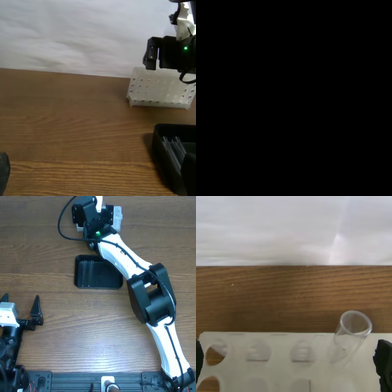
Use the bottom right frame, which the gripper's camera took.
**Estimate how far from the lens pixel (197, 306) is.**
The distance between the camera and pixel (197, 306) comes out to 9.9 inches.

**Would the white rack at (277, 359) be more than 3 inches from the camera in this shot? (Y/N)**
Y

**At what distance from the camera does pixel (311, 353) appear?**
The estimated depth of pixel (311, 353) from the camera is 5.1 inches.

**What's the range from the camera to pixel (257, 232)?**
The camera depth at pixel (257, 232) is 9.4 inches.

**Which one is farther, camera-wise: pixel (367, 373) or pixel (308, 304)?**
Out of pixel (367, 373) and pixel (308, 304), the one further from the camera is pixel (308, 304).

**Given pixel (232, 350) and pixel (215, 330), return the one farther from the camera.**
Of pixel (232, 350) and pixel (215, 330), the more distant from the viewpoint is pixel (215, 330).

**How much is the distance from the white rack at (277, 359) to pixel (367, 373)?**
The 3D distance between the white rack at (277, 359) and pixel (367, 373) comes to 2.5 inches.

